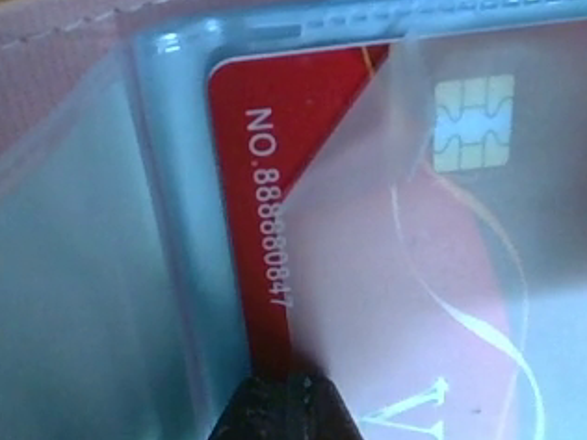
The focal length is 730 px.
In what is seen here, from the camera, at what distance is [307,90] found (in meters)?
0.07

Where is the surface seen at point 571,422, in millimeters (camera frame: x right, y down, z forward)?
(38, 28, 103)

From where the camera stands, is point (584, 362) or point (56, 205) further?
point (584, 362)

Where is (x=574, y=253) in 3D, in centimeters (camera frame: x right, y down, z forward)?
(3.4, 0.4, 8.8)

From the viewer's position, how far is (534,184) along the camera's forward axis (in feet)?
0.27

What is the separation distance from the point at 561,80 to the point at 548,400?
0.153ft

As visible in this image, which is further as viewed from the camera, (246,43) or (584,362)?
(584,362)

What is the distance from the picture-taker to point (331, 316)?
8.9 centimetres

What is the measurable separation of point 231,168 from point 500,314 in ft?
0.13

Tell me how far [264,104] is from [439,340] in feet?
0.13

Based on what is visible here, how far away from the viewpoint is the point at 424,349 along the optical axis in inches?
3.67

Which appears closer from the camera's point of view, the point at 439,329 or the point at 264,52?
the point at 264,52

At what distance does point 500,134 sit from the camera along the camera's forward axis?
0.08 m

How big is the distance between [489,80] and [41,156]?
46mm

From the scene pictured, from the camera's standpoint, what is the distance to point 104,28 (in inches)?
2.73

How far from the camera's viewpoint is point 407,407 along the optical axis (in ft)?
0.32

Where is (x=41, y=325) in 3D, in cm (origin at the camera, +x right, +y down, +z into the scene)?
(-2.8, 1.2, 8.2)

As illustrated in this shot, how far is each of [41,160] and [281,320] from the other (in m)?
0.03

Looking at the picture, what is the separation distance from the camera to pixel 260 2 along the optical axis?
7.1 cm

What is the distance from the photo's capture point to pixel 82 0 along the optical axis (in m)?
0.07

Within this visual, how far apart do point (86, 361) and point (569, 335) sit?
0.197 feet
